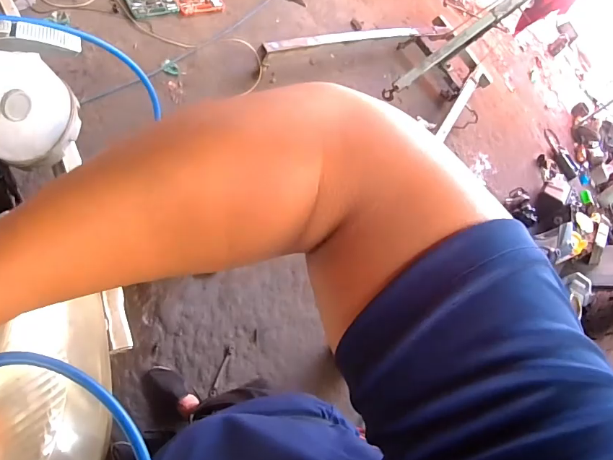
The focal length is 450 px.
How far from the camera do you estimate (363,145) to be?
7.79 inches

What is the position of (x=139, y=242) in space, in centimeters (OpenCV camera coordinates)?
(-7.8, 0.6, 19.8)

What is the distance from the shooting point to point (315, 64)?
224.3 cm

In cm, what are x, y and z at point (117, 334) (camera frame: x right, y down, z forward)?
(-26.4, 14.9, 57.4)

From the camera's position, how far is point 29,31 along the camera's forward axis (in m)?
0.388

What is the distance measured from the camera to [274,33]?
2168 millimetres

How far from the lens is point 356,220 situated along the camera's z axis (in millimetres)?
196

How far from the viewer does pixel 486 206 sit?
20.6cm

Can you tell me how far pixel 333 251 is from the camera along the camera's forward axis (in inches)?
8.19

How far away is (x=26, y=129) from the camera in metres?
0.510

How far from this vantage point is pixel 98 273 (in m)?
0.202

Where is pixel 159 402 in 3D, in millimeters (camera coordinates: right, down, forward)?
(-483, 578, 1343)
